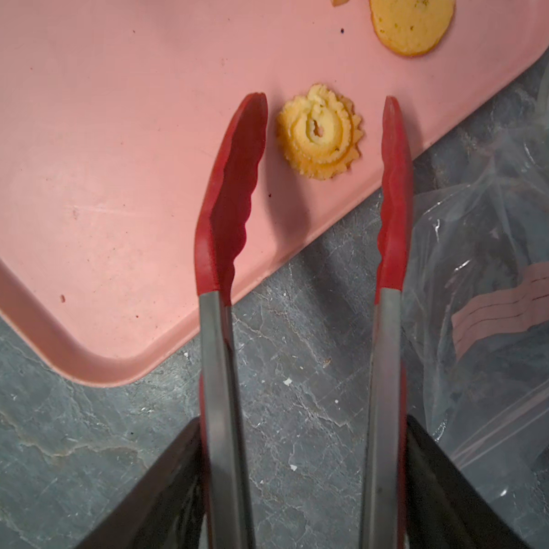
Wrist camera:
Pushing the plain round cookie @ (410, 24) from its left side in the image, would it travel toward the middle or the edge of the photo?
The edge
Which way should the camera turn, right or left, for the plain round cookie to leave the frame before whatever is at the centre of the current view does?
Left
Where would the pink tray @ (53, 113) land, bottom or top, once the image is given a quarter-turn clockwise?
Top
